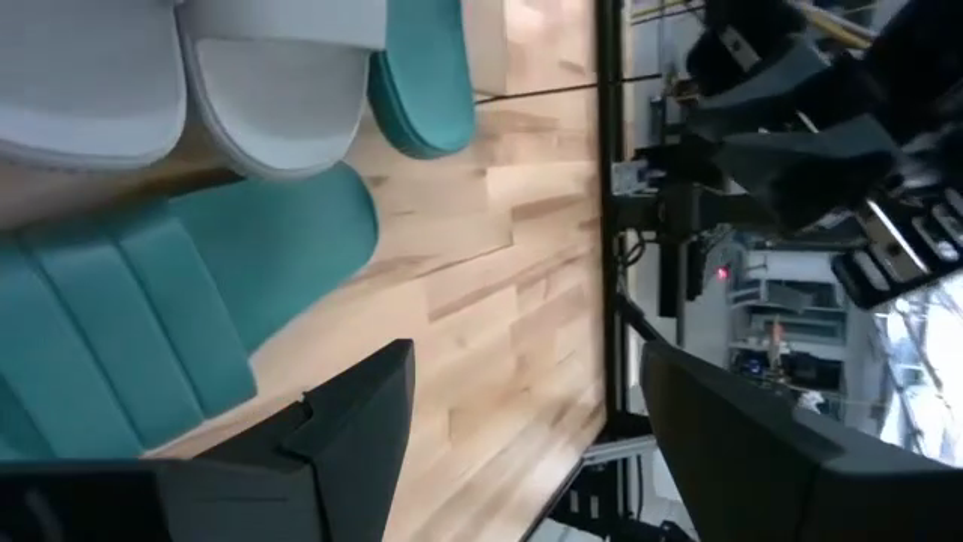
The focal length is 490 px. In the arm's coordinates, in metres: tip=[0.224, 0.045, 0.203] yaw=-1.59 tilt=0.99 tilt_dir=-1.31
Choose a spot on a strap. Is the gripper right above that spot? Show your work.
Strap: pixel (130, 325)
Going straight down, the gripper lands at: (184, 298)
Gap right in the image ≈ -0.018 m
Gap up in the image ≈ -0.010 m
Image right, in the arm's axes = (cos(yaw), sin(yaw)) = (cos(-1.59), sin(-1.59)) = (-0.019, -1.000)
Image up, in the arm's axes = (-sin(yaw), cos(yaw)) = (1.000, -0.019)
Move = gap right × image right + gap up × image up = -0.018 × (-0.019, -1.000) + (-0.010) × (1.000, -0.019) = (-0.010, 0.018) m
New position = tip + move = (0.224, 0.045) + (-0.010, 0.018) = (0.214, 0.063) m
Length of the move = √((-0.010)² + 0.018²) = 0.021 m
Lined up (within 0.02 m)? 0.021 ≥ 0.02, so no
